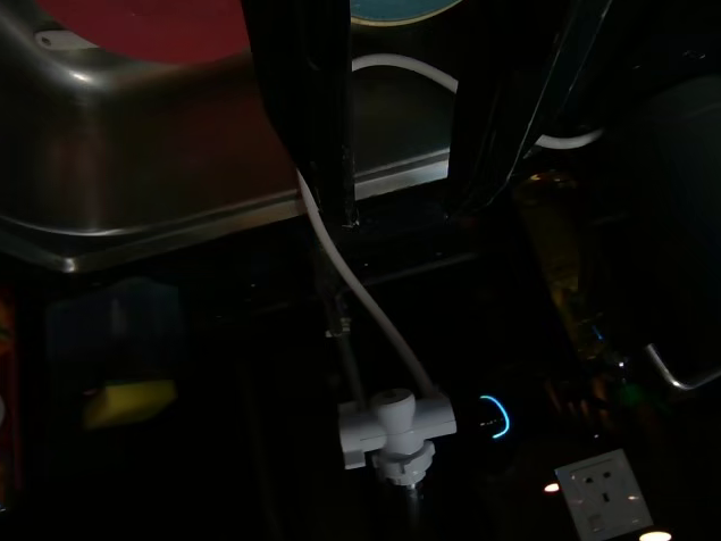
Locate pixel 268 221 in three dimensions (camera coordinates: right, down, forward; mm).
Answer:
(-98, -52, 480)

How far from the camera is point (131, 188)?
46.3 cm

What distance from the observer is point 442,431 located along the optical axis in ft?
1.03

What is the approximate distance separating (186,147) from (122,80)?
0.10 meters

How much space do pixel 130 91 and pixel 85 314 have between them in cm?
24.5

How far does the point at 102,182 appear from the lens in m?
0.45

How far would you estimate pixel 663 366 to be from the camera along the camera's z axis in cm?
30.1

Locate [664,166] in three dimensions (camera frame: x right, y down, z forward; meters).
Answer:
(0.264, -0.090, 0.389)

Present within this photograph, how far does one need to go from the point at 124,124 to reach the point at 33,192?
12.2 cm

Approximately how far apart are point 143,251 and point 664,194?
505 millimetres

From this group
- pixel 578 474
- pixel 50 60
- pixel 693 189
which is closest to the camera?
pixel 693 189

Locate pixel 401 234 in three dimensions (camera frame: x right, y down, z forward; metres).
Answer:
(0.050, -0.043, 0.552)

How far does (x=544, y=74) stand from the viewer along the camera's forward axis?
0.07 metres

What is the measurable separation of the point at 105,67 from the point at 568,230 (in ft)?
1.74

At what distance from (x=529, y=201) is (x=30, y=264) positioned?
52.4 centimetres

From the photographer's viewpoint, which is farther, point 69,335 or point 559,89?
point 69,335

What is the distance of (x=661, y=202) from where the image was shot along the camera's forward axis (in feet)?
1.29

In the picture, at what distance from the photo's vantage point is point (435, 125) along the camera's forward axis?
0.47m

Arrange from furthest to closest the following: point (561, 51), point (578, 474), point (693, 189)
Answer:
point (578, 474) → point (693, 189) → point (561, 51)

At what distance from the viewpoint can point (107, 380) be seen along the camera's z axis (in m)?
0.46

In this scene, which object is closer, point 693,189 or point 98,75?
point 693,189

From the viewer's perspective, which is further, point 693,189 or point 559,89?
point 693,189

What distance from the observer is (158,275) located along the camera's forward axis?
0.51 m
